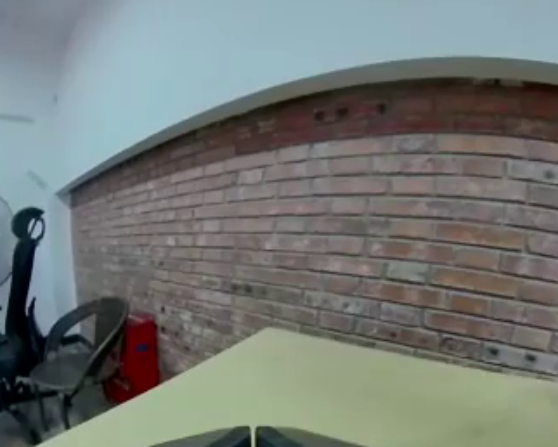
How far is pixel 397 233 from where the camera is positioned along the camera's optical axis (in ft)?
2.40

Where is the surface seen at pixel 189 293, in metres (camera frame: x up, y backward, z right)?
(-0.317, -1.153, -0.420)

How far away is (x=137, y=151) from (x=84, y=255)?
1.24m

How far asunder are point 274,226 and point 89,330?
2181 millimetres

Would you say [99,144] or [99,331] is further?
[99,144]

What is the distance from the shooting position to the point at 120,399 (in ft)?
3.75

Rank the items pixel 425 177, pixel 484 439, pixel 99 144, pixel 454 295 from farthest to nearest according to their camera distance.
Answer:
pixel 99 144 > pixel 425 177 > pixel 454 295 > pixel 484 439

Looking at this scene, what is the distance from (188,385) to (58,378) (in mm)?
1021

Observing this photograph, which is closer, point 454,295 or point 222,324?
point 454,295

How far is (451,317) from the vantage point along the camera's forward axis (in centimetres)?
62.6

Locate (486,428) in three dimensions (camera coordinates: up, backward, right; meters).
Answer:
(-0.265, -0.249, 0.312)

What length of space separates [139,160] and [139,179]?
11.2 cm

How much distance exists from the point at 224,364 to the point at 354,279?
492 mm

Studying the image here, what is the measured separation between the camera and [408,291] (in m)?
0.70

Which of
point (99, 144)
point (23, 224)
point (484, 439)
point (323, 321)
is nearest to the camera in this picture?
point (484, 439)

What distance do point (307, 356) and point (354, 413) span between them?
19.2 centimetres

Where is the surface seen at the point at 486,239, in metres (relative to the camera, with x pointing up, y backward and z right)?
(-0.012, -0.611, 0.540)

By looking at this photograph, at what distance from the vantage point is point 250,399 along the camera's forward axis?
1.075 feet

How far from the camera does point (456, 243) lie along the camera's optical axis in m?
0.65

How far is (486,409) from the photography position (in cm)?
29.3

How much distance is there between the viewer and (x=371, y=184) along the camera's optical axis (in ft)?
2.57

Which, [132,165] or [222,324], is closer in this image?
[222,324]

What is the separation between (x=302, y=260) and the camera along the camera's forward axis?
0.87 m
